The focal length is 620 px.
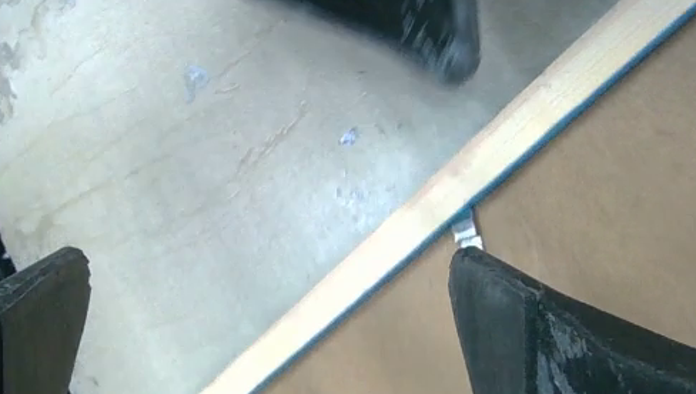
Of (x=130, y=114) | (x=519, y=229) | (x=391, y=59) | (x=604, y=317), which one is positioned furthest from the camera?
(x=130, y=114)

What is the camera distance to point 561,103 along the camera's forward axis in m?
0.20

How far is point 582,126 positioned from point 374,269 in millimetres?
86

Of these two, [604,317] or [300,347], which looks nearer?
[604,317]

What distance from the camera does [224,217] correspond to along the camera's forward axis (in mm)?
275

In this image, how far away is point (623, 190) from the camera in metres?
0.20

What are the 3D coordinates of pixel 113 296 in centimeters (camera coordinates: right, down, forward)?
(-12.3, 5.2, 31.3)

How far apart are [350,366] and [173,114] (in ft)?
0.46

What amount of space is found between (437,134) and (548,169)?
0.131 ft

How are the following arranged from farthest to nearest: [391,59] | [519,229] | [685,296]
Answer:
[391,59] > [519,229] > [685,296]

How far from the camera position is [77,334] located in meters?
0.14

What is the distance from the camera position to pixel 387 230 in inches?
9.10

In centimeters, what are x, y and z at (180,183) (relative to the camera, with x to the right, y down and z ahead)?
(-8.0, -0.6, 28.7)

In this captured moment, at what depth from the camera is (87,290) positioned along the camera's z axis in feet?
0.47

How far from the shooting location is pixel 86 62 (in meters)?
0.32

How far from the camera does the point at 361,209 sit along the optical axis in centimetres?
24.2

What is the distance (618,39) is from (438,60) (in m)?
0.06

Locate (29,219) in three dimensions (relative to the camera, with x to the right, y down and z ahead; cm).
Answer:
(-18.8, 1.3, 34.6)

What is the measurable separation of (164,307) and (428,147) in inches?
6.03

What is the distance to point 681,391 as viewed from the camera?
0.231 ft

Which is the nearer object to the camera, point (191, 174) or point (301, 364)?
point (301, 364)

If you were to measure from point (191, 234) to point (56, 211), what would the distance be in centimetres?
10.3

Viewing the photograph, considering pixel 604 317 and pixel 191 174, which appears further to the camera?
pixel 191 174
